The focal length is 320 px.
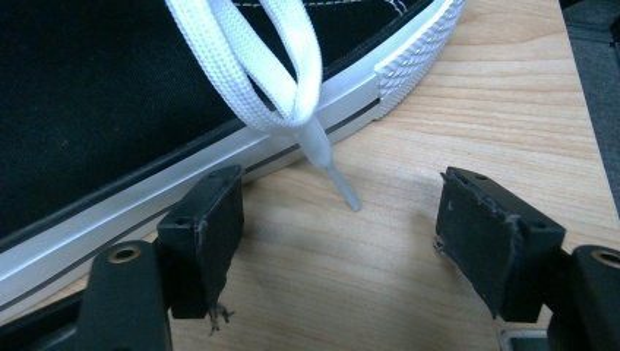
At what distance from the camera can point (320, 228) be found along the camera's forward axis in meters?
0.108

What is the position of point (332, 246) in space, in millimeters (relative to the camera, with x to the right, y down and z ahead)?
(8, 24, 105)

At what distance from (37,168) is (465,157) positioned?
137 mm

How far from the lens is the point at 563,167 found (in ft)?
0.387

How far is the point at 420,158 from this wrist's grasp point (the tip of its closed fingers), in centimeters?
3.7

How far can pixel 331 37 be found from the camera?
103 millimetres

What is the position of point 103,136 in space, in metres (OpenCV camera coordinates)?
(-0.056, -0.010, 0.086)

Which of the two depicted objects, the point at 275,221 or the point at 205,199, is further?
the point at 275,221

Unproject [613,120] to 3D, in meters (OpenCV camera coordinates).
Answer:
(0.873, -0.157, 0.908)

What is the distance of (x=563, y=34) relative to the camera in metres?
0.155

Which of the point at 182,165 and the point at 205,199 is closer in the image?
the point at 205,199

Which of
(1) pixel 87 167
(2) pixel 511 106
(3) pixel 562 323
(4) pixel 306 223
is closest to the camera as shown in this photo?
(3) pixel 562 323

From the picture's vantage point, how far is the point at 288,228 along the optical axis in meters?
0.109

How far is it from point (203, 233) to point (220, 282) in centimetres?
1.6

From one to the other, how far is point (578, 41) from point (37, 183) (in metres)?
1.466

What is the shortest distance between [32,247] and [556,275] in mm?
127

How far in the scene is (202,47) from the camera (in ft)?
0.198

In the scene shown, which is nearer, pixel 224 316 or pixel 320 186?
pixel 224 316

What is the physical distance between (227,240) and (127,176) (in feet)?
0.121

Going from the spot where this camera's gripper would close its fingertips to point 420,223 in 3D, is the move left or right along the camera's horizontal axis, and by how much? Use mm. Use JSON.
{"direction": "right", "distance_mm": 29}

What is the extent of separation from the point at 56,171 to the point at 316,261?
7.8 centimetres

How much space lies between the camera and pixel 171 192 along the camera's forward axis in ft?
0.330

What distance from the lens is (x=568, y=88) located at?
5.40 inches

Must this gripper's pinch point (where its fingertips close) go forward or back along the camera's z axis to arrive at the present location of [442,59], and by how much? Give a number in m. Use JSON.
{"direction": "forward", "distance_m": 0.034}

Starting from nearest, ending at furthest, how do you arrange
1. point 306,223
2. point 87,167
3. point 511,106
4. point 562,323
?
point 562,323 < point 87,167 < point 306,223 < point 511,106

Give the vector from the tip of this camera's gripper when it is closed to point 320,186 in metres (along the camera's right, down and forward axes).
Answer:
(-0.005, -0.002, 0.004)

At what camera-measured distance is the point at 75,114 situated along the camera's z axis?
0.083 meters
